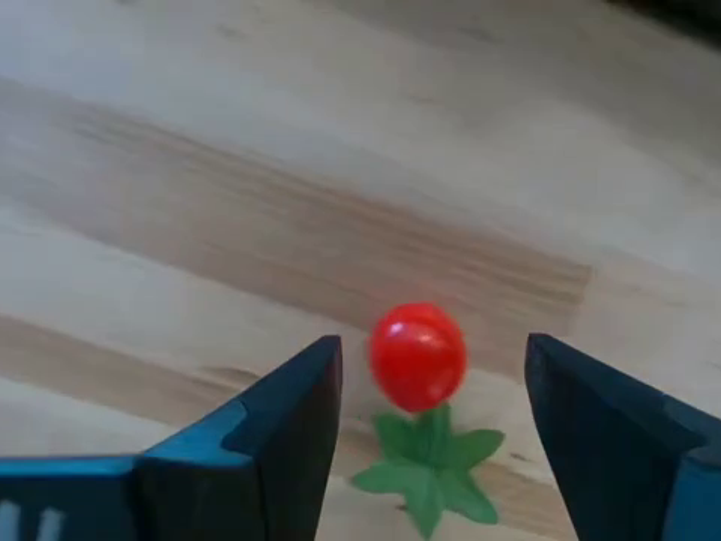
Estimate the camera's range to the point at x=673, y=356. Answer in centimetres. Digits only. 12.8
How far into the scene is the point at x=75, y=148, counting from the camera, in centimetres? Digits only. 12.4
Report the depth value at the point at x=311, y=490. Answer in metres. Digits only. 0.082
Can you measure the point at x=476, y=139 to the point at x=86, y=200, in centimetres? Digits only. 9.8
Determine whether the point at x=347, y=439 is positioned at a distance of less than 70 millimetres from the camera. Nope
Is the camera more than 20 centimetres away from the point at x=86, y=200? Nope
